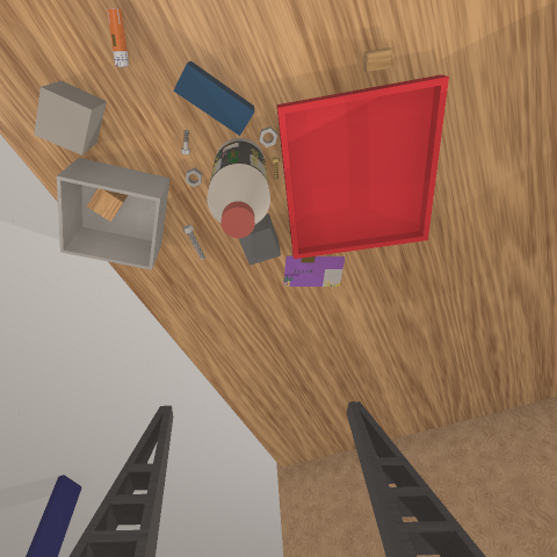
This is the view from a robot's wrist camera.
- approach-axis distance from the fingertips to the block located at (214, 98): 34.1 cm.
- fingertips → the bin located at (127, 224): 42.4 cm.
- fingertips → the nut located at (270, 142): 37.1 cm.
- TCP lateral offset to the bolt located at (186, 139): 6.2 cm to the left.
